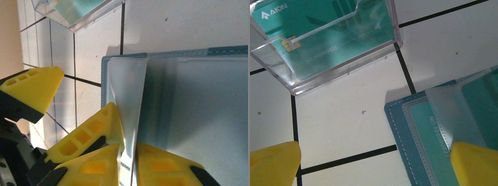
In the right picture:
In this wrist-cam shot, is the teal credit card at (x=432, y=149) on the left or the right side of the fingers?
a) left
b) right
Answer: b
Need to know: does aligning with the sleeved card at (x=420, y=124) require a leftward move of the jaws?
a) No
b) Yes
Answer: a
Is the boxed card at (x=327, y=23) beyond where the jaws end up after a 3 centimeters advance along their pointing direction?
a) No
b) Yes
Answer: b
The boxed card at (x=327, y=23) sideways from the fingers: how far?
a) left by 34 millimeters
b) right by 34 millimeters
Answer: a
